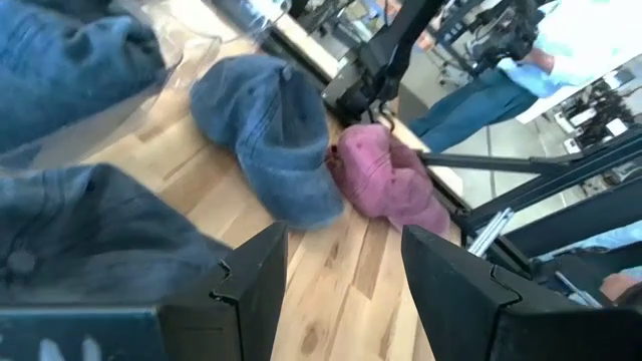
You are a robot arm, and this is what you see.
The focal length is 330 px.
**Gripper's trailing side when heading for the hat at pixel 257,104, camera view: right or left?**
right

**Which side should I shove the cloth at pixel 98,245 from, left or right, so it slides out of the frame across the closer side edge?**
right

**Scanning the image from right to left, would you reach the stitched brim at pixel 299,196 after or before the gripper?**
after

